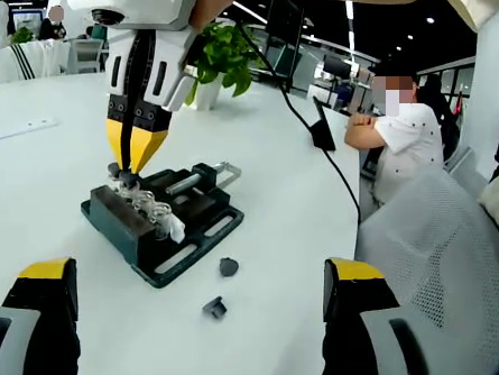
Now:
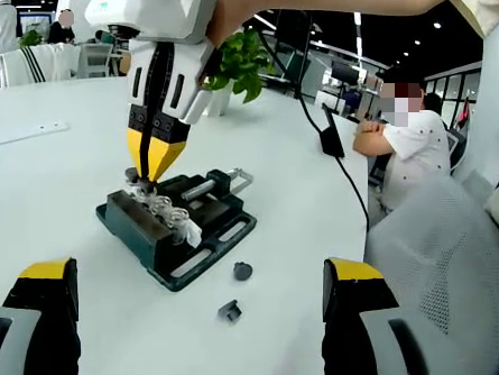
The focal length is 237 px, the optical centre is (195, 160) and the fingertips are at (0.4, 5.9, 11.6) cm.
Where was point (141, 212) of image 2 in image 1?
[124, 208]
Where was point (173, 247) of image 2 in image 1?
[156, 243]
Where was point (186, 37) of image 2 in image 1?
[171, 23]
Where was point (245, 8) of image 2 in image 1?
out of view
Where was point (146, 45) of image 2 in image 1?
[126, 33]
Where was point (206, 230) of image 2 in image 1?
[192, 225]
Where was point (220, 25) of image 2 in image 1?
[202, 10]
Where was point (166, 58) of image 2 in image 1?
[147, 46]
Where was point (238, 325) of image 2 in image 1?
[224, 322]
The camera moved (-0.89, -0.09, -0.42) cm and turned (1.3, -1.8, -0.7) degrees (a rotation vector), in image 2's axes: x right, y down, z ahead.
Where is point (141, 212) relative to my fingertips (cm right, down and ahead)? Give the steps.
In image 1: (124, 208)
Lens distortion: too large to triangulate
Estimated depth ≈ 21.1 cm
Right of the camera ≈ -5.0 cm
Down from the camera ≈ 4.8 cm
Offset = (right, down, depth) − fingertips = (-5.0, 4.8, 21.1) − (0.4, 5.9, 11.6) = (-5.4, -1.1, 9.5) cm
Between the fingers? no
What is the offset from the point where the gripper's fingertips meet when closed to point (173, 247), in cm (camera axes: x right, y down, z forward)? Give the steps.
In image 1: (156, 243)
Lens distortion: small
With the camera's turn undone = (156, 243) rotated by (-1.3, 1.8, 0.7) degrees = (162, 248)
Shift in x = 162 − 173 = -11 px
Pixels from centre = 162 − 195 = -33 px
Depth = (focal length × move right − pixels from centre × move ahead) ÷ shift = (237 × (-0.89) − (-33) × (-0.42)) ÷ (-11) = (-210.93 − 13.86) ÷ (-11) = -224.79 ÷ (-11) = 20.4 cm
Right of the camera ≈ -2.1 cm
Down from the camera ≈ 7.9 cm
Offset = (right, down, depth) − fingertips = (-2.1, 7.9, 20.4) − (0.4, 5.9, 11.6) = (-2.5, 2.0, 8.8) cm
Between the fingers? no
